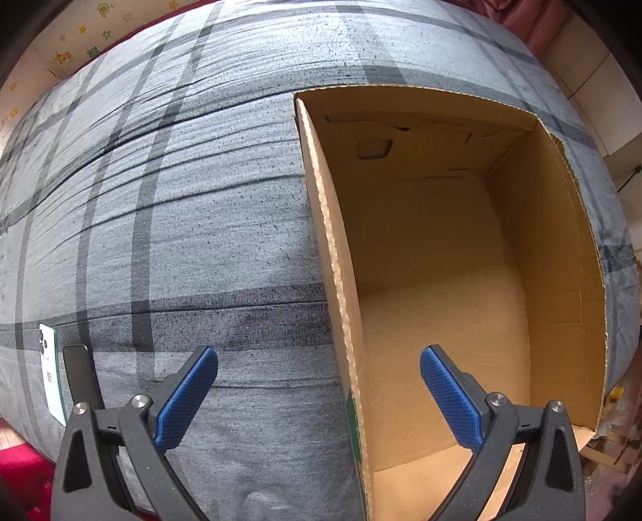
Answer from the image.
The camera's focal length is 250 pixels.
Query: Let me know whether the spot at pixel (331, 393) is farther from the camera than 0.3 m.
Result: nope
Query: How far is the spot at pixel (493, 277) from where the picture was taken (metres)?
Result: 0.204 m
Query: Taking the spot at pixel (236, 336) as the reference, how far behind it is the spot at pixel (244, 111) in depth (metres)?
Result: 0.044 m
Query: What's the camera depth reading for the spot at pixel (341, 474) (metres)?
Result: 0.175 m
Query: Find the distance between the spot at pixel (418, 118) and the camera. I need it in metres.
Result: 0.140 m
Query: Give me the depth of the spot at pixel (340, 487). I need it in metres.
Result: 0.172 m
